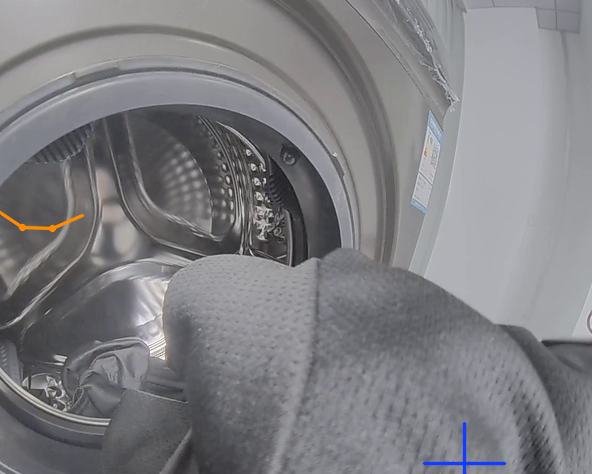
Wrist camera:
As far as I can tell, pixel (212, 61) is 12.8 cm from the camera.
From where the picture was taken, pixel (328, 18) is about 16.2 cm away.
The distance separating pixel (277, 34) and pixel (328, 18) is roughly 4.0 cm.
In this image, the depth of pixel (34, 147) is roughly 7.5 cm.
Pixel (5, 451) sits 7.4 cm from the camera.
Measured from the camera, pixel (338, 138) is 21.1 cm away.
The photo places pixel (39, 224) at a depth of 27.2 cm.
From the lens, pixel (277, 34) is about 15.1 cm away.
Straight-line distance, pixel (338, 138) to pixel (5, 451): 31.0 cm.
